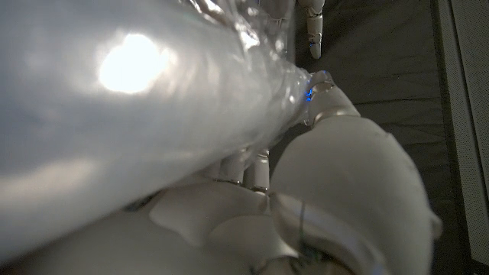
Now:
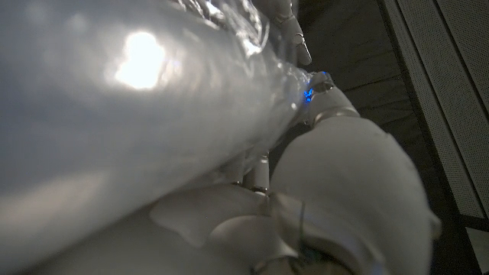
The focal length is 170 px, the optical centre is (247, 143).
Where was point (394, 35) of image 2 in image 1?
[442, 54]
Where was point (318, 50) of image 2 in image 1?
[356, 55]
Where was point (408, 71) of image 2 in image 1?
[449, 94]
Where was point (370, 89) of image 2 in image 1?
[403, 106]
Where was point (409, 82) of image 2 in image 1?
[448, 107]
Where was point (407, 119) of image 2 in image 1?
[437, 144]
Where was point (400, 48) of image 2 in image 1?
[446, 69]
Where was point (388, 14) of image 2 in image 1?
[440, 31]
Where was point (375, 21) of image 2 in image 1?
[424, 35]
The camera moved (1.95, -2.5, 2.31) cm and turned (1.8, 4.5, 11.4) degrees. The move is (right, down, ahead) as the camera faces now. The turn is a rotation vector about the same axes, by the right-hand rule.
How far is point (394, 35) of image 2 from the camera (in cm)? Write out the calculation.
Match in image 1: (442, 54)
Lens distortion: small, but non-square pixels can throw off triangulation
Depth ≈ 72.9 cm
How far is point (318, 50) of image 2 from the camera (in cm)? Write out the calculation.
Match in image 1: (356, 55)
Lens distortion: small, but non-square pixels can throw off triangulation
Depth ≈ 72.3 cm
